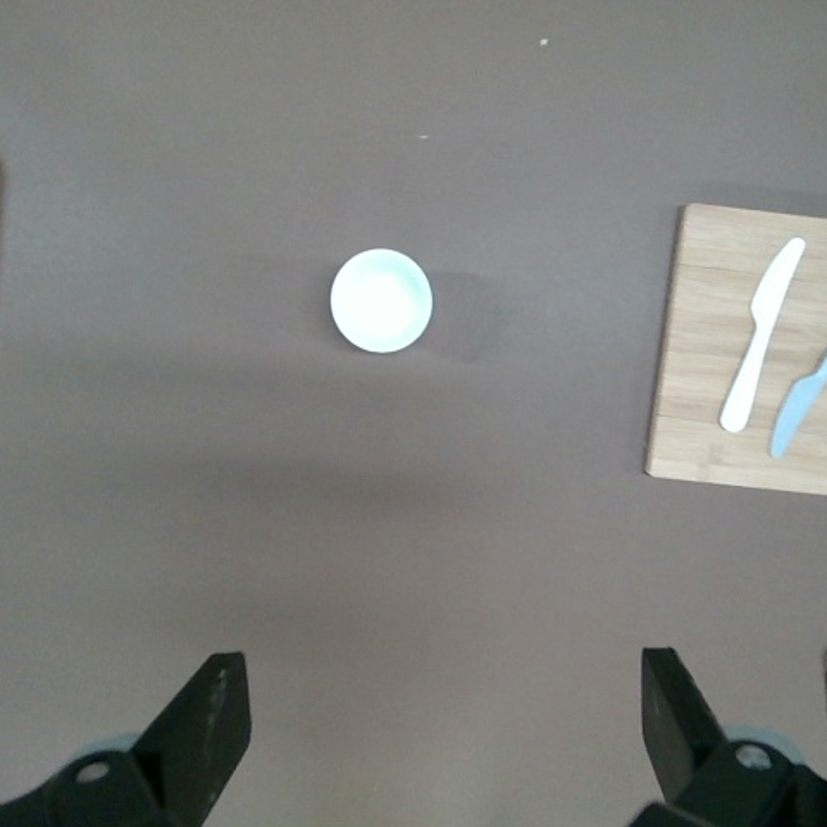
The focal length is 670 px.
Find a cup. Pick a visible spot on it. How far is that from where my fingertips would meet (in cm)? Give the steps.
Where the fingertips would meet: pixel (444, 659), depth ≈ 16.4 cm
Cup: pixel (381, 300), depth ≈ 52.6 cm
Forward = object depth − fingertip depth = 52.6 − 16.4 = 36.2 cm
Right of the fingertips ≈ -7.3 cm
Down from the fingertips ≈ -15.1 cm
Distance = √(forward² + right² + down²) = √(36.2² + (-7.3)² + (-15.1)²) = 39.9 cm
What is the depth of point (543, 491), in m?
0.605
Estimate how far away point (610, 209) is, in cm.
57.1
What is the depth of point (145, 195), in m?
0.565
